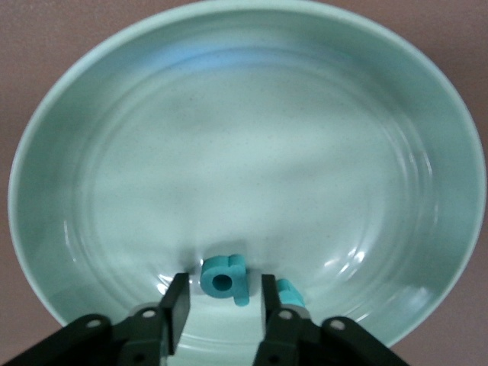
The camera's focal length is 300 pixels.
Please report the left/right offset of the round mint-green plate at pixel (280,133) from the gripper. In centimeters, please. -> 2.5 centimeters to the right
